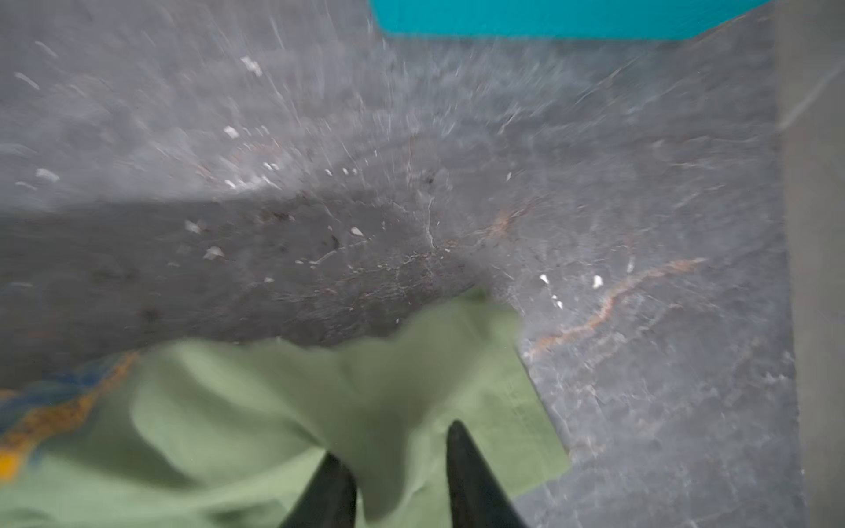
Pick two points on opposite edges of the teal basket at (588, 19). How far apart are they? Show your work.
True span ≈ 27.9 cm
Edge pixels: (376, 19), (729, 19)
Span in pixels = 729 - 376 = 353 px
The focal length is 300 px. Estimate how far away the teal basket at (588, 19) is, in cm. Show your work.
Depth = focal length * true span / span in pixels = 300 * 27.9 / 353 = 23.7 cm
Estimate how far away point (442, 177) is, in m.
0.243
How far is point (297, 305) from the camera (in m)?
0.231
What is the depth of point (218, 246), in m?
0.227
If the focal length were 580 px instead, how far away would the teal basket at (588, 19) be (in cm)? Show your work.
Depth = focal length * true span / span in pixels = 580 * 27.9 / 353 = 45.8 cm
